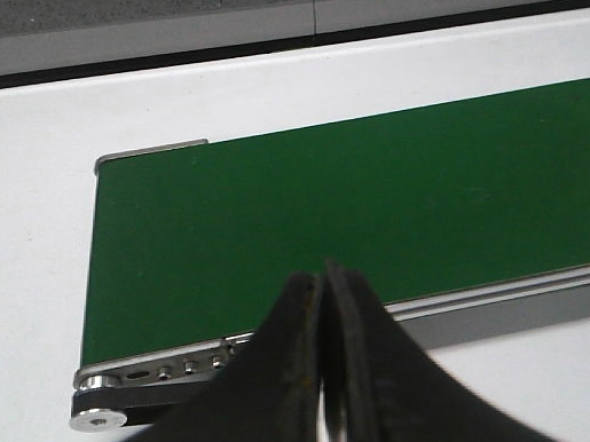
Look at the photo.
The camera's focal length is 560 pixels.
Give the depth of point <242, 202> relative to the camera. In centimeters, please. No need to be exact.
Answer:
Roughly 37 centimeters.
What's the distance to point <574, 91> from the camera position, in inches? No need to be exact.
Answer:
Roughly 16 inches.
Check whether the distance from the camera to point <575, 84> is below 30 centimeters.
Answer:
No.
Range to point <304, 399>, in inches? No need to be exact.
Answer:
Roughly 3 inches.
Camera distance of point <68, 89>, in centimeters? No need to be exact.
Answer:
Roughly 55 centimeters.
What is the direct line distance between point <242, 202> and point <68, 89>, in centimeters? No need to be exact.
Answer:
Roughly 29 centimeters.
